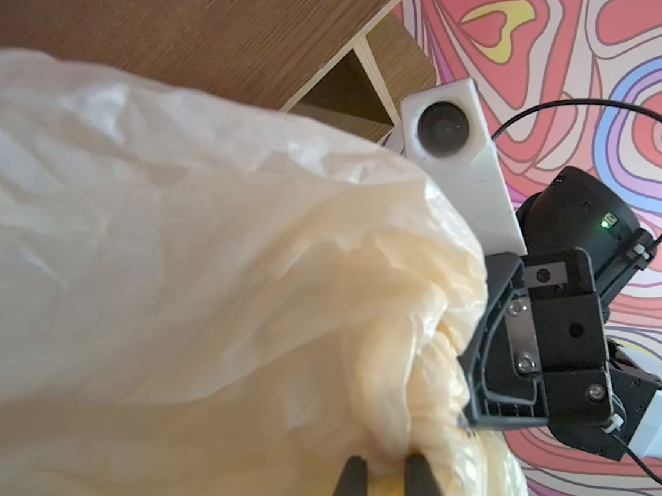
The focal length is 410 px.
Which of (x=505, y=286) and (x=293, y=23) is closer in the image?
(x=505, y=286)

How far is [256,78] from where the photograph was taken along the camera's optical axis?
294 mm

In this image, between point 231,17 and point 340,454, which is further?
point 231,17

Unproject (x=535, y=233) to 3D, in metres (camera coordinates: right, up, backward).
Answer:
(0.123, 0.008, -0.229)

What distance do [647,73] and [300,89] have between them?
1.843 feet

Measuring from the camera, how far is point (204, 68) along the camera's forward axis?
30.3 centimetres

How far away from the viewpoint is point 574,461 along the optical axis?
0.610 m

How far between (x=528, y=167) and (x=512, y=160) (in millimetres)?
26

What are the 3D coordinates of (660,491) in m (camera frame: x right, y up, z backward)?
(0.530, -0.367, -0.581)

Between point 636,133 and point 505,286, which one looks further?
point 636,133

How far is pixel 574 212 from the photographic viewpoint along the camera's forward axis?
8.60 inches

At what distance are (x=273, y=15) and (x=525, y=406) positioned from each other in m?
0.274

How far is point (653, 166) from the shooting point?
1.775 ft

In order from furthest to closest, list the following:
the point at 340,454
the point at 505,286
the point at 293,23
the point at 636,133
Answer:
the point at 636,133 > the point at 293,23 > the point at 505,286 > the point at 340,454

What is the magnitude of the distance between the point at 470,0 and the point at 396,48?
15.8 centimetres

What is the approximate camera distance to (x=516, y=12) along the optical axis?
58.2 cm

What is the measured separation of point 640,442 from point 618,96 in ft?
1.662

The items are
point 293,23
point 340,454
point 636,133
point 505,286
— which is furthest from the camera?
point 636,133

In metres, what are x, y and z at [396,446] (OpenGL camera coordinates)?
(0.016, -0.044, -0.094)

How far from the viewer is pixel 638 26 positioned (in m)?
0.535

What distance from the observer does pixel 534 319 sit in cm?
17.2

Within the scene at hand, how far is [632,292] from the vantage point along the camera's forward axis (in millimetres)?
562
